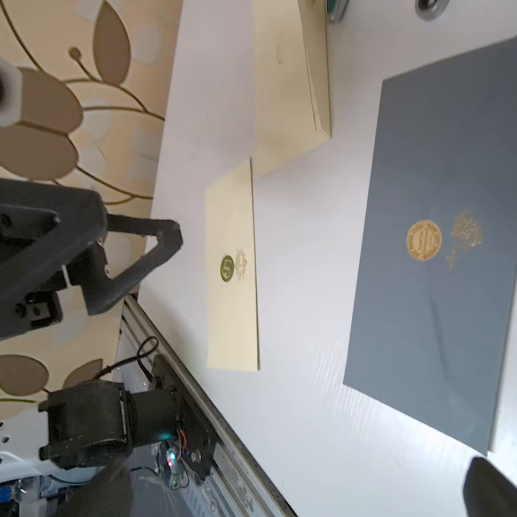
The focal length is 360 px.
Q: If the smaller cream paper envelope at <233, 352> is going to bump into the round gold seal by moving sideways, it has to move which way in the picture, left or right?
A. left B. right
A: B
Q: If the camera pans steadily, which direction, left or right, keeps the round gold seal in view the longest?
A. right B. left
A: A
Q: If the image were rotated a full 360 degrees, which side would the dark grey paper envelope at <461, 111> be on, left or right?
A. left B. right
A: B
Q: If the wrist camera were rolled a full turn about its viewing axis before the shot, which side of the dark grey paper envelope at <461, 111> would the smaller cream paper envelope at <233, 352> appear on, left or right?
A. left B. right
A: A
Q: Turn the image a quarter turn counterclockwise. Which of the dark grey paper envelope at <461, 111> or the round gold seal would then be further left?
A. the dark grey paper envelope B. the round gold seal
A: A
